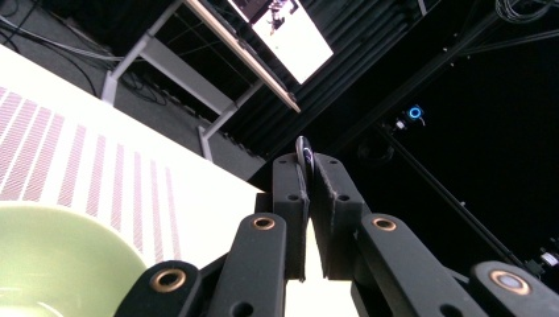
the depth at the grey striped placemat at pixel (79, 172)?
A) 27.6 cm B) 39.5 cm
A) 27.6 cm
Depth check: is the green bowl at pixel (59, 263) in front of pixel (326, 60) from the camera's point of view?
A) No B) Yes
B) Yes
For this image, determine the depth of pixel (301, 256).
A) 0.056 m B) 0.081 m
B) 0.081 m
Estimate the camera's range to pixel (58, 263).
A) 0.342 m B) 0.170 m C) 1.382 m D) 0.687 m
B) 0.170 m
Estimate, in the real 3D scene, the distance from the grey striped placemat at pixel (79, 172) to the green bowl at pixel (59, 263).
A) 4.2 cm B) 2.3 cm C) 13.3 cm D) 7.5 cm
C) 13.3 cm
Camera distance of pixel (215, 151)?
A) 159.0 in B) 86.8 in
B) 86.8 in
